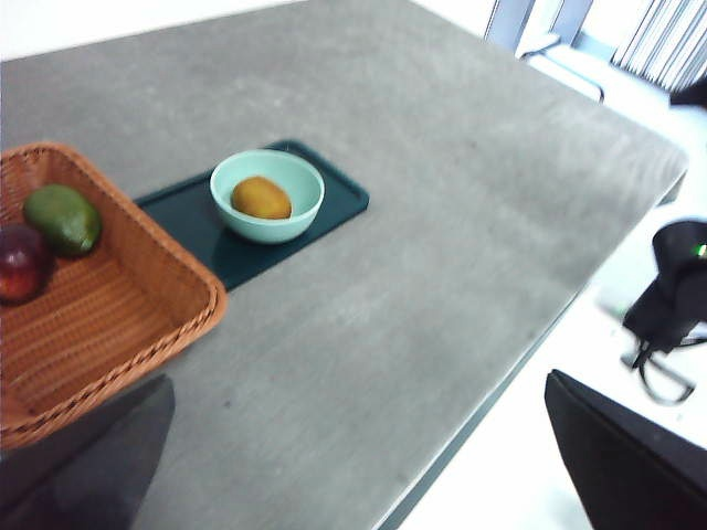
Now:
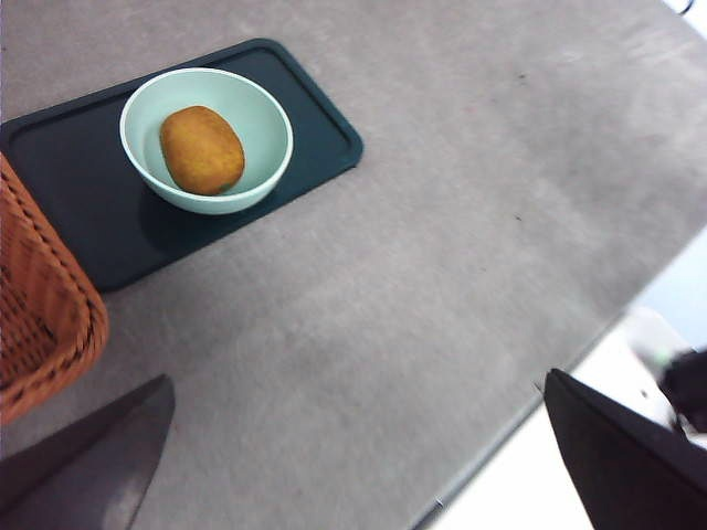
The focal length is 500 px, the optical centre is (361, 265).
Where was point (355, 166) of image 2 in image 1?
[365, 210]
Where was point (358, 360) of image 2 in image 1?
[393, 328]
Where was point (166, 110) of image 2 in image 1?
[236, 179]
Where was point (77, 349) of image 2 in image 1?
[211, 309]
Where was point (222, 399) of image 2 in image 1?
[301, 359]
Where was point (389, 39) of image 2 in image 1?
[373, 131]
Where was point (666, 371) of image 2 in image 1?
[626, 314]
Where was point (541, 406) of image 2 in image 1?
[536, 349]
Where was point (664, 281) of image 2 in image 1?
[611, 261]
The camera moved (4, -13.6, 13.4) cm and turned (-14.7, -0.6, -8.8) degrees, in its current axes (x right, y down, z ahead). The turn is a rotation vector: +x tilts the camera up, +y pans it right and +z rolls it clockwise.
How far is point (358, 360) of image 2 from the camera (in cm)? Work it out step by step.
Same point in image 1: (393, 328)
Lens distortion: small
Corrected for the turn = (393, 328) rotated by (14.7, 0.6, 8.8) degrees = (398, 204)
Shift in y = 204 - 360 = -156 px
Pixels from centre = 204 - 265 = -61 px
Depth = (focal length * move down - pixels from centre * move ahead) / shift = (500 * (-13.6) - (-61) * 13.4) / (-156) = (-6800 - (-817.4)) / (-156) = -5982.6 / (-156) = 38.4 cm
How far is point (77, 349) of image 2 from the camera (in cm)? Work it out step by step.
Same point in image 1: (211, 309)
Lens distortion: small
Corrected for the turn = (211, 309) rotated by (14.7, 0.6, 8.8) degrees = (219, 157)
Shift in y = 157 - 349 = -192 px
Pixels from centre = 157 - 265 = -108 px
Depth = (focal length * move down - pixels from centre * move ahead) / shift = (500 * (-13.6) - (-108) * 13.4) / (-192) = (-6800 - (-1447.2)) / (-192) = -5352.8 / (-192) = 27.9 cm
